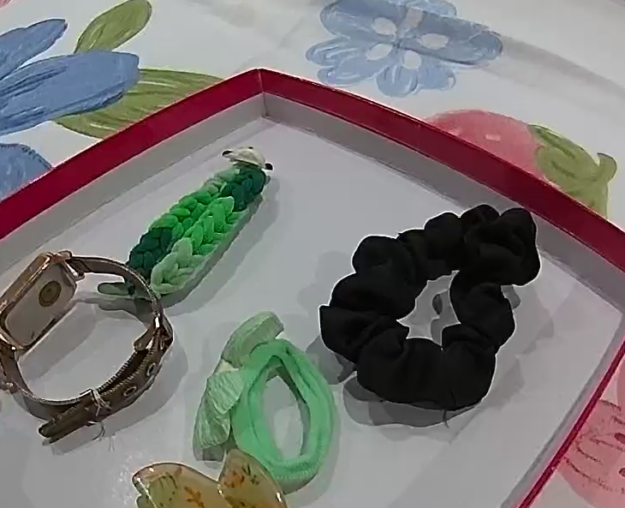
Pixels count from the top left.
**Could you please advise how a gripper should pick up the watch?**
Gently by the strap, avoiding the face.

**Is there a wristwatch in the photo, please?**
Yes, there is.

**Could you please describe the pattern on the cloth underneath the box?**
The cloth is white with large painted-style flowers and leaves in blue, pink and green.

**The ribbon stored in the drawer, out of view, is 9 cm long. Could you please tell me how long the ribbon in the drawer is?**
It is 9 cm long.

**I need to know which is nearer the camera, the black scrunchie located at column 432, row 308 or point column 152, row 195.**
Pretty sure it's the black scrunchie located at column 432, row 308.

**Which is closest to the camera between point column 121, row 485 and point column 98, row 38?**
Pretty sure it's point column 121, row 485.

